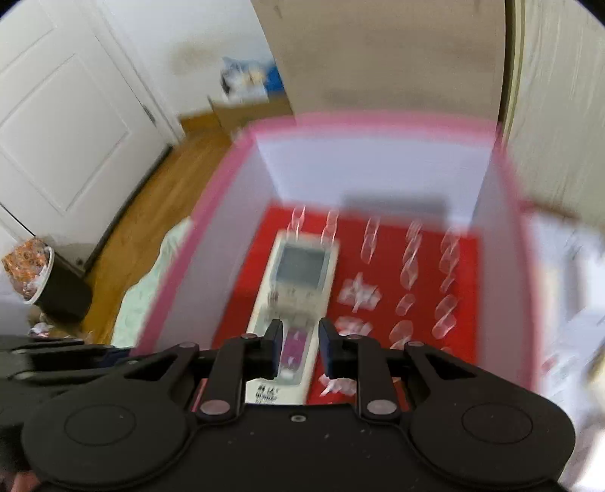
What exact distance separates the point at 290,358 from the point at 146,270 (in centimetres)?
83.3

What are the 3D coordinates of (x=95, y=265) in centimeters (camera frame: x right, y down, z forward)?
(-87.5, 0.8, 99.1)

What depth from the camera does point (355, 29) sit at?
360 mm

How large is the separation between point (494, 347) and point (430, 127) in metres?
0.153

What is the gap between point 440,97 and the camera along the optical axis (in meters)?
0.410

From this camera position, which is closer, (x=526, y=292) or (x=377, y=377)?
(x=377, y=377)

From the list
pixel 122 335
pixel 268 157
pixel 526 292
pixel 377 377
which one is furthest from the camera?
pixel 122 335

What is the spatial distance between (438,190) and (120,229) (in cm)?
121.3

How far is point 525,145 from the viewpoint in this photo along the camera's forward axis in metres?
0.368

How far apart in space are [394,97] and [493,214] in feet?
1.376

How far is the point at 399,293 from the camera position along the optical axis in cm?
20.8

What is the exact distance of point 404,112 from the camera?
477mm

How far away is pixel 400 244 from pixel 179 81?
1.299 meters

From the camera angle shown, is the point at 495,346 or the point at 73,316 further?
the point at 73,316

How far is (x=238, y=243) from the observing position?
0.234 m

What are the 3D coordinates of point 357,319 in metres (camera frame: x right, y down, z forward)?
(0.046, 0.043, 0.206)

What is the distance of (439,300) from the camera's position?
19.8 centimetres

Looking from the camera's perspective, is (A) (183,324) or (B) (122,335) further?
(B) (122,335)

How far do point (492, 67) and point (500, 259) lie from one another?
41.9 cm

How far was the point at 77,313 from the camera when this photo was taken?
80.1 centimetres

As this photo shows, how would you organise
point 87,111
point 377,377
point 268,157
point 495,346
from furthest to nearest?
point 87,111, point 268,157, point 495,346, point 377,377

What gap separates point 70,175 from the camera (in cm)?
82.1

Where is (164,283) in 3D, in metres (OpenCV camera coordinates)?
(-0.086, 0.013, 0.168)
